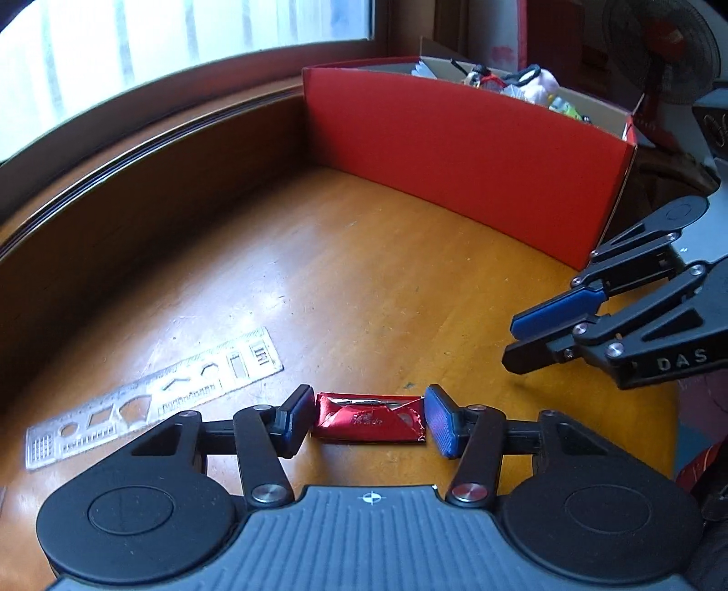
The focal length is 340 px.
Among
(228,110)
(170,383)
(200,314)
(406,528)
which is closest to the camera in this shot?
(406,528)

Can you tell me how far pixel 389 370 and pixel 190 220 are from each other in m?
0.24

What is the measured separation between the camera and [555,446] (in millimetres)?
70

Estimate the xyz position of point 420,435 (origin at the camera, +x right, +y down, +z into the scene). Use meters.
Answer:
(0.022, 0.056, 0.148)

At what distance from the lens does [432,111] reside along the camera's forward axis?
0.824 feet

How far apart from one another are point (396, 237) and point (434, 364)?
0.12 meters

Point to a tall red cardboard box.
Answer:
[455,159]

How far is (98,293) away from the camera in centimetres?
22.4

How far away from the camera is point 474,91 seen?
21.6cm

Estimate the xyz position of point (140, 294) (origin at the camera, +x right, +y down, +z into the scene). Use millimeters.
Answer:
(-181, -15, 224)

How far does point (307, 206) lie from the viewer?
30.3 centimetres

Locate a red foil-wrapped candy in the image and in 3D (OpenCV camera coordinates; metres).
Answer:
(364, 423), at (-0.003, 0.049, 0.147)

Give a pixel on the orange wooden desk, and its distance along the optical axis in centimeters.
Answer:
[364, 282], 23.2 centimeters

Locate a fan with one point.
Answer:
[660,50]

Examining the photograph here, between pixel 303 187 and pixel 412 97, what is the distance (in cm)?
14.3

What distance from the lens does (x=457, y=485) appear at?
0.06 metres

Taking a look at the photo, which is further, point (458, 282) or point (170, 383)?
point (458, 282)

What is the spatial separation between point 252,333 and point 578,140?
0.26 metres

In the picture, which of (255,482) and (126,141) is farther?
(126,141)

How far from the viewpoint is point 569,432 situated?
0.254 ft

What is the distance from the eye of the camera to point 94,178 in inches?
7.37

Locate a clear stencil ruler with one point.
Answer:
[150, 400]
